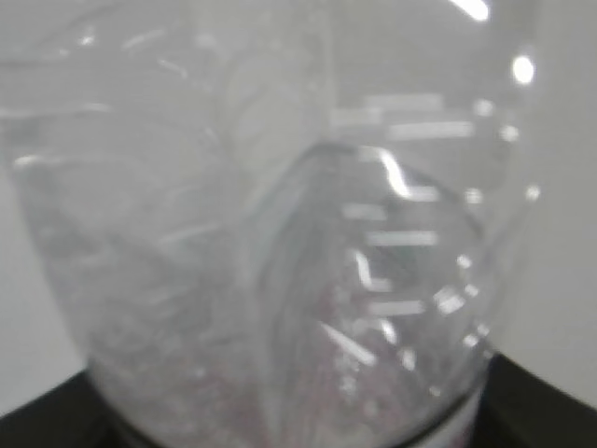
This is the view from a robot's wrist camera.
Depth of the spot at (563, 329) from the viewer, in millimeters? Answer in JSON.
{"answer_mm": 269}
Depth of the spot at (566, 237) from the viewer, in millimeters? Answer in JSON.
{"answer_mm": 277}
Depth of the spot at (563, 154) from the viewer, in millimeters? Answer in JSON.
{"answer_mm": 288}
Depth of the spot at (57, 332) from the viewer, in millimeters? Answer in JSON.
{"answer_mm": 247}
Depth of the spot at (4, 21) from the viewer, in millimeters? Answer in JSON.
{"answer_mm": 251}
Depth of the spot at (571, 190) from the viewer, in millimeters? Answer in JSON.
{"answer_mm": 281}
